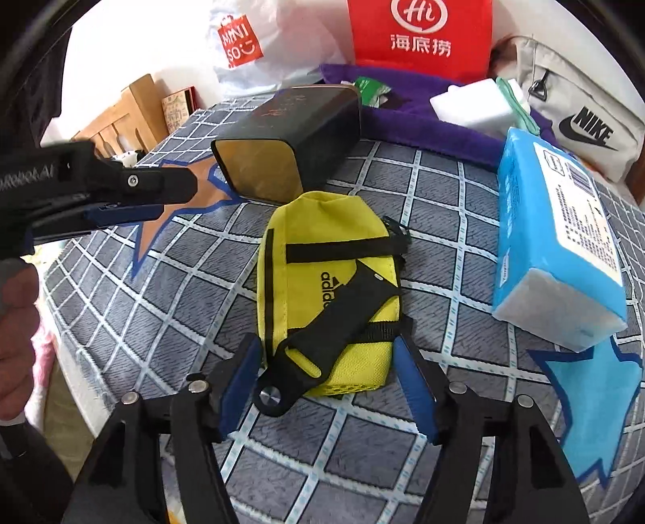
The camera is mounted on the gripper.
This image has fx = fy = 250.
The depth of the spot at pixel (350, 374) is 108 mm.
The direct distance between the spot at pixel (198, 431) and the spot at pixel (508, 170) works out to 238 mm.
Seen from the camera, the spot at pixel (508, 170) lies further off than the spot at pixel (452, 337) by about 25 mm.
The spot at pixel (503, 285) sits 113 mm from the camera.
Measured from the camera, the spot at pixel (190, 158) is 258 mm away.
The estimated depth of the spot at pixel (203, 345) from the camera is 133 mm.
